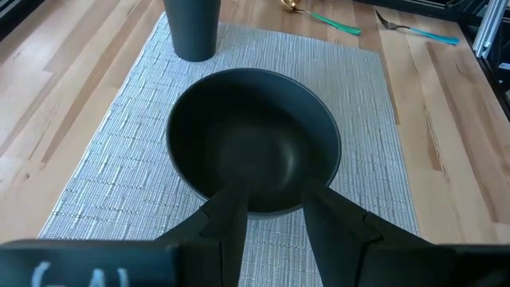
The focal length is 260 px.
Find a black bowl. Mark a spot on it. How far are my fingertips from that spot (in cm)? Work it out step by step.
Where the fingertips would meet: at (281, 191), depth ≈ 11.0 cm
Black bowl: at (252, 130), depth ≈ 29.6 cm
Ahead = object depth − fingertip depth = 29.6 − 11.0 = 18.6 cm
Right of the fingertips ≈ -1.6 cm
Down from the fingertips ≈ -3.7 cm
Straight-line distance = √(ahead² + right² + down²) = √(18.6² + (-1.6)² + (-3.7)²) = 19.0 cm
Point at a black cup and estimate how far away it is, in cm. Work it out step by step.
Location: (192, 14)
Edge pixels: (170, 30), (217, 30)
Size in pixels = 217 − 170 = 47 px
Actual size ≈ 6.0 cm
Distance from the camera = focal length × actual size ÷ size in pixels = 260 × 6.0 ÷ 47 = 33.2 cm
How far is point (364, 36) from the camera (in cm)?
46.7
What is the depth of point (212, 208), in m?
0.075
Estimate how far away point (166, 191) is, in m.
0.265
